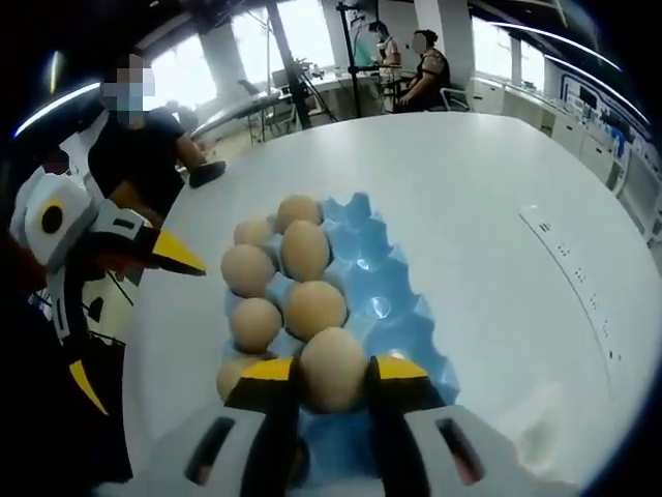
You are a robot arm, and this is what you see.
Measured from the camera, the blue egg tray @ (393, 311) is 144mm away.
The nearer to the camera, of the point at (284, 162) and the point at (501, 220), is the point at (501, 220).
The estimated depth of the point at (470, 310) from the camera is 155mm.
